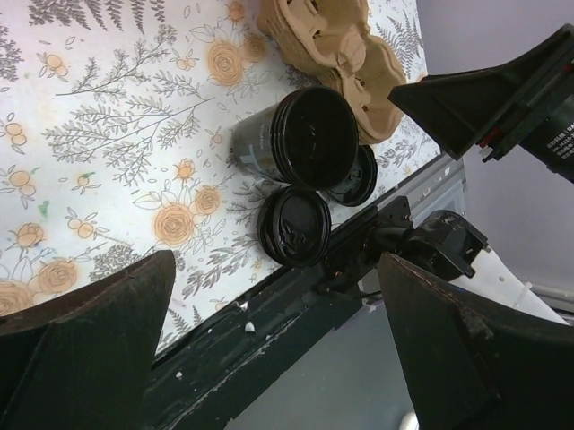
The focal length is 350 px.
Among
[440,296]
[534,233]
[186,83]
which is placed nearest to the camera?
[440,296]

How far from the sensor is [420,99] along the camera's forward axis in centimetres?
28.0

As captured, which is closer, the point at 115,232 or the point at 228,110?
the point at 115,232

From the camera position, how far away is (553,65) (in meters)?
0.215

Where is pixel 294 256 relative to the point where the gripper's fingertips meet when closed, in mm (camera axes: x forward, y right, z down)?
(239, 17, 24)

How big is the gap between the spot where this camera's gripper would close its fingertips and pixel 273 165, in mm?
160

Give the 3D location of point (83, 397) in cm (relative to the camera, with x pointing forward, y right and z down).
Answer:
(8.2, -4.6, 4.2)

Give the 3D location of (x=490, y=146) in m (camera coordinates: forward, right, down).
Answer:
(0.271, 0.164, -0.056)

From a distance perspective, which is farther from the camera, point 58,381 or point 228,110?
point 228,110

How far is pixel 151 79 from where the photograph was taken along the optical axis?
0.316 metres

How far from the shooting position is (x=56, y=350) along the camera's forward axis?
0.072 meters

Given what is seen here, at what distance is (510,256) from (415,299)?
27.75 inches

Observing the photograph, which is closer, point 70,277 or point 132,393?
point 132,393

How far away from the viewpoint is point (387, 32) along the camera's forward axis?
507 mm

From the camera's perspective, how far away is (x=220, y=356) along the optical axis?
39.2cm

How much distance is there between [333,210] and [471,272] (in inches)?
7.09

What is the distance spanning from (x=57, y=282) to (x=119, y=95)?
166 millimetres

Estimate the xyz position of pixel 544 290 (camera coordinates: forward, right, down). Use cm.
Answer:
(63.8, 48.6, 13.3)

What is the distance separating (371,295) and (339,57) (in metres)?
0.346

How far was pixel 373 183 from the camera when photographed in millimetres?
481

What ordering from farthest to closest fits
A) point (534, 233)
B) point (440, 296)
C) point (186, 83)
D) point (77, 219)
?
1. point (534, 233)
2. point (186, 83)
3. point (77, 219)
4. point (440, 296)

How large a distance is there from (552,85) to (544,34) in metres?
0.360

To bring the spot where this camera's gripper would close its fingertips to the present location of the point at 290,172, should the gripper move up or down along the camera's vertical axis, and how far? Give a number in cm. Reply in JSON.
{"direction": "up", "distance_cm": 5.5}

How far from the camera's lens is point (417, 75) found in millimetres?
565

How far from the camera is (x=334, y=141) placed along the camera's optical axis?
0.329 m

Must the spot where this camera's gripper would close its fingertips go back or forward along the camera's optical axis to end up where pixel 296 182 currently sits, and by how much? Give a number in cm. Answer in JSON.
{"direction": "forward", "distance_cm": 13.7}

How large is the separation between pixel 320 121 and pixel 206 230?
0.518ft
